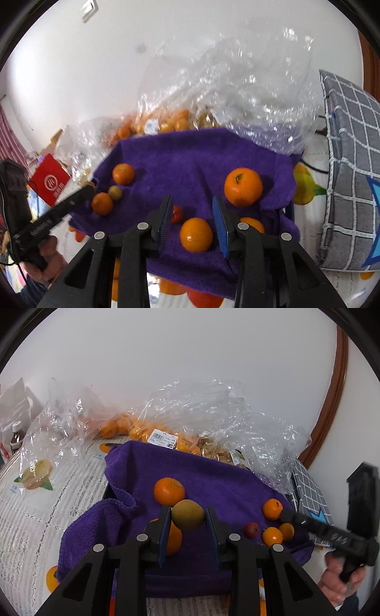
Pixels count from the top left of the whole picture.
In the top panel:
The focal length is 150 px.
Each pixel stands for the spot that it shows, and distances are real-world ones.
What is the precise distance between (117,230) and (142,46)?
17.33 inches

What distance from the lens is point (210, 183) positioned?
19.2 cm

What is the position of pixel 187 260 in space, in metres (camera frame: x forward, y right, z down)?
(0.126, -0.005, 0.102)

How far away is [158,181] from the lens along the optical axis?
22.7 centimetres

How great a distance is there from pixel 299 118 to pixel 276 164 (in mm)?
76

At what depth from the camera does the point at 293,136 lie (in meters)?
0.147

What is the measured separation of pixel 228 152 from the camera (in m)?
0.216

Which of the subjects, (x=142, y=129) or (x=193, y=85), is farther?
(x=142, y=129)

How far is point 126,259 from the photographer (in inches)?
1.97

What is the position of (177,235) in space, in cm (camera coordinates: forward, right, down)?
(15.2, -1.8, 8.5)

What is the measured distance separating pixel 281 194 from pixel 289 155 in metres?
0.052

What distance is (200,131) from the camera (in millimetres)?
234

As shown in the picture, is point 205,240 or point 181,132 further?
point 181,132

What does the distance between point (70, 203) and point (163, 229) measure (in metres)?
0.144

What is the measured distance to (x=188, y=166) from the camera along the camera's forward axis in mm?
229

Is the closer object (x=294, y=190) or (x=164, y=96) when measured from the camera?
(x=294, y=190)

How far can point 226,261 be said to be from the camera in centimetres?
11.1

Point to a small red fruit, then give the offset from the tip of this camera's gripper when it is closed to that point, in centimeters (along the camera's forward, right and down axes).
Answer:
[177, 213], offset (3.3, -2.0, 2.5)
